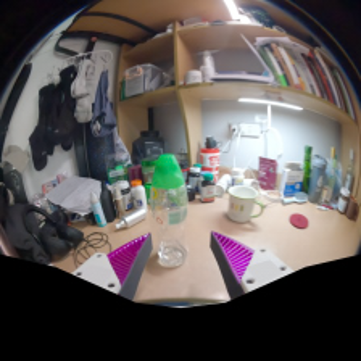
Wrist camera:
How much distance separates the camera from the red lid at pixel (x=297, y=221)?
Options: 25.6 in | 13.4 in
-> 13.4 in
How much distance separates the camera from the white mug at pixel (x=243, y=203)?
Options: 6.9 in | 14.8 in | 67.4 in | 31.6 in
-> 14.8 in
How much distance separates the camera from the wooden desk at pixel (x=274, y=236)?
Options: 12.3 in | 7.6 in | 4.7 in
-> 12.3 in
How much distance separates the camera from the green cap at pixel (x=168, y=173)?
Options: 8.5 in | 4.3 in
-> 8.5 in
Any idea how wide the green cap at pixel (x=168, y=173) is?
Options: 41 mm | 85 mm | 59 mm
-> 41 mm
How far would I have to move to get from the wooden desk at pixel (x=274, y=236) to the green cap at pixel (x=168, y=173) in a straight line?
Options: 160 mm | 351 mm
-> 351 mm
